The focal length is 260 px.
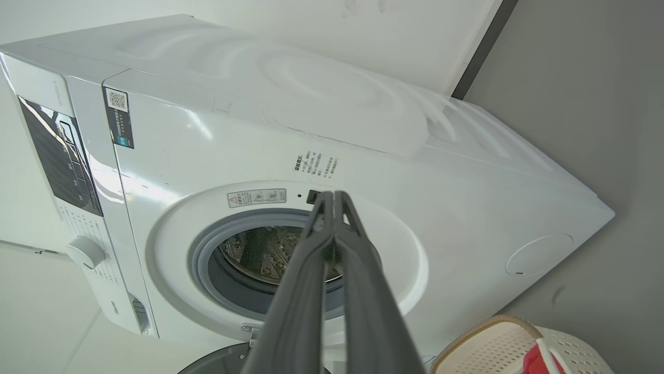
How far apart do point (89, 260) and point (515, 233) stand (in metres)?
0.67

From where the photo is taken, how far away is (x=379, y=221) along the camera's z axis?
39.0 cm

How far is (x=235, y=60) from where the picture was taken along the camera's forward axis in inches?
16.74

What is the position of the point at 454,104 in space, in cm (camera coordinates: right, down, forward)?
(33.7, -21.8, 69.5)

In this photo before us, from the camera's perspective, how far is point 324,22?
0.74 m

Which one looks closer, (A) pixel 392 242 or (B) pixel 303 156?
(B) pixel 303 156

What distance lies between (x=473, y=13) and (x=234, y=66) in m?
0.72

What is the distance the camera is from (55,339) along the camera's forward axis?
0.89m

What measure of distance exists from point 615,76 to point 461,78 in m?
0.44

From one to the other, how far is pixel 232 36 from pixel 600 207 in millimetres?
752

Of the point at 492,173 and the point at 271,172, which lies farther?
the point at 492,173

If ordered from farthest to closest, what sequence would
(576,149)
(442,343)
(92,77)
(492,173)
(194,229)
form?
1. (442,343)
2. (576,149)
3. (194,229)
4. (492,173)
5. (92,77)

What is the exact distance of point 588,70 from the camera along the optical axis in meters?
0.49

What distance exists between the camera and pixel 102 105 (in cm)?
26.1

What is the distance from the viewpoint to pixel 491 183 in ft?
1.09

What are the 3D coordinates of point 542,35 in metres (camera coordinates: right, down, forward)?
(0.526, -0.372, 0.613)

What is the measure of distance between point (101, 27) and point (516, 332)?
2.694 ft

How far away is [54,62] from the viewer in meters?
0.25

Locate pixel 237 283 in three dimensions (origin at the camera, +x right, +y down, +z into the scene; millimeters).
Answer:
(-205, 219, 564)

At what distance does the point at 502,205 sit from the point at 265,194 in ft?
1.09

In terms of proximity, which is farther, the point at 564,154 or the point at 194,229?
the point at 564,154

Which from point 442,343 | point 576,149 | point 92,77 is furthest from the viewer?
point 442,343

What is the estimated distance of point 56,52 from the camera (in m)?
0.27
